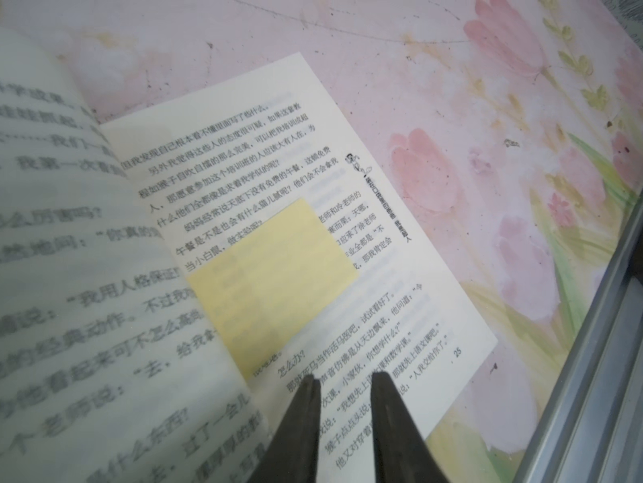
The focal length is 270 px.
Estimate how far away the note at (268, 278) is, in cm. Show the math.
Physical span ≈ 5.2 cm
Opposite edges: (241, 238), (303, 327)
Span in the image = √((303 - 241)² + (327 - 238)²) = 108 px
Distance = focal length × physical span / span in the image = 270 × 5.2 / 108 = 13.0 cm
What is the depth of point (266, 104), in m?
0.164
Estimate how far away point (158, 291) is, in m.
0.091
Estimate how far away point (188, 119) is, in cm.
14.8
